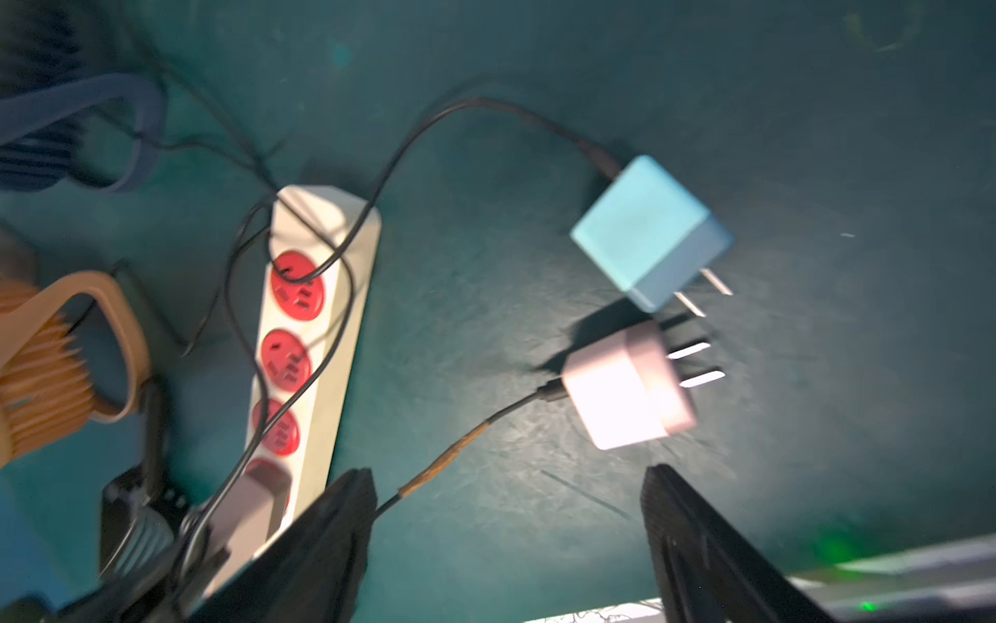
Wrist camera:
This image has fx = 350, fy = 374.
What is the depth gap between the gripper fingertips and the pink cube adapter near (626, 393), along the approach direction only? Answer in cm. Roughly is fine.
About 6 cm.
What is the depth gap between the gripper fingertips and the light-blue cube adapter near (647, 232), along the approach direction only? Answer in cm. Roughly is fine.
About 7 cm.
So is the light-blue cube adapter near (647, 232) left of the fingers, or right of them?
Right.
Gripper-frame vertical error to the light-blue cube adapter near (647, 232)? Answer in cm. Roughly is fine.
Up: 5 cm.
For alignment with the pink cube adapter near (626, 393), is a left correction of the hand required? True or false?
False.
